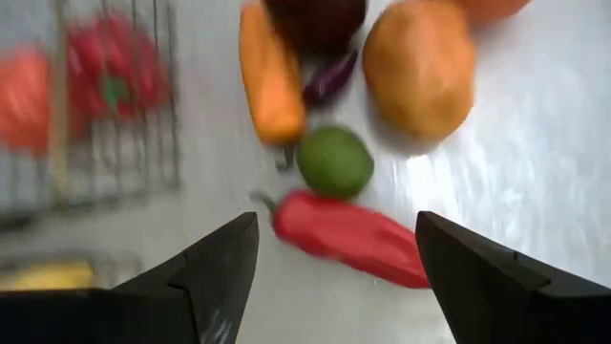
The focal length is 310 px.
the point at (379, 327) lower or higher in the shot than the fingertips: lower
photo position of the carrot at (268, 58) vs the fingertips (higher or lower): higher
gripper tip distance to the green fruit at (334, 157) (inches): 4
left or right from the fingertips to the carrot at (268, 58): left
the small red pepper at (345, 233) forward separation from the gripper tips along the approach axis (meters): 0.08
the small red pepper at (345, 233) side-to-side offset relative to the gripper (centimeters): right by 1
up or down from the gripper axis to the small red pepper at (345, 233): down
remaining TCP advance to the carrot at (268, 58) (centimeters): 14
